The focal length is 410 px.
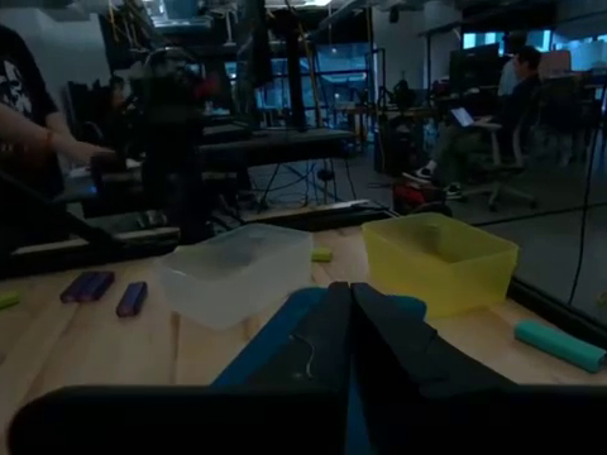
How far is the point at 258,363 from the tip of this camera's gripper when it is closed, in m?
0.242

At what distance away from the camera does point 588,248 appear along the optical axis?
2.642 metres

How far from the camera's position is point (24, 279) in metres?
0.669

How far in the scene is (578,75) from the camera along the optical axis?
4080 millimetres

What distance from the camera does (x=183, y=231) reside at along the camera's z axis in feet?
2.456

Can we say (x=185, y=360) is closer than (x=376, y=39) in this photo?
Yes

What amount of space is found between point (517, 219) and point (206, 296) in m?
3.363

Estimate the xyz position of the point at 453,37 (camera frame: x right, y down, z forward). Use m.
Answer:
(1.810, -2.299, 4.897)

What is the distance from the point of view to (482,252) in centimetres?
52.0

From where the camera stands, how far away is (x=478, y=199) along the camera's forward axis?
12.528ft

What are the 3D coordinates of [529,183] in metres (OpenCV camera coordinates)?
(2.295, -0.444, 4.110)

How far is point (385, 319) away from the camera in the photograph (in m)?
0.081

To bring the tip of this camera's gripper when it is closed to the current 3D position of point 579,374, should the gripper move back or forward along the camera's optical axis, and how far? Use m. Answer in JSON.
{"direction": "forward", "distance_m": 0.242}

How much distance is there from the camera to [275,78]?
3.662 ft

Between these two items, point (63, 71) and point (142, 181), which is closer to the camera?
point (142, 181)

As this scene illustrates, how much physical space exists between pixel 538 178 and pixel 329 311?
16.072ft

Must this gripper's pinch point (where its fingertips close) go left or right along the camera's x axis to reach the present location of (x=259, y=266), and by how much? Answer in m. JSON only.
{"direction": "left", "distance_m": 0.064}

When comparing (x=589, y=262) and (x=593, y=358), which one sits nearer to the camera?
(x=593, y=358)

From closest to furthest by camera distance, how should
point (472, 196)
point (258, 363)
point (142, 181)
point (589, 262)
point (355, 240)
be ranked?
point (258, 363), point (142, 181), point (355, 240), point (589, 262), point (472, 196)

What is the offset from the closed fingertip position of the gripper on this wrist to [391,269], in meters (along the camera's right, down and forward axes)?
(0.101, 0.036, 0.421)

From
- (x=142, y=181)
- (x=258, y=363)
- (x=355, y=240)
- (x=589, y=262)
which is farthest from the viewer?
(x=589, y=262)

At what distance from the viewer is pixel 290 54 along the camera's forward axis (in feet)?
4.653

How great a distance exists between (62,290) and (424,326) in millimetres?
666

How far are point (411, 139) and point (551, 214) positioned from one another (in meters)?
1.886

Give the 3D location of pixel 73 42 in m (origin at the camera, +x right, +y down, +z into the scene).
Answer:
(-2.608, -2.104, 4.664)

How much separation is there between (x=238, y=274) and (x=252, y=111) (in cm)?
75.4

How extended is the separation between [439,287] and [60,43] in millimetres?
5608
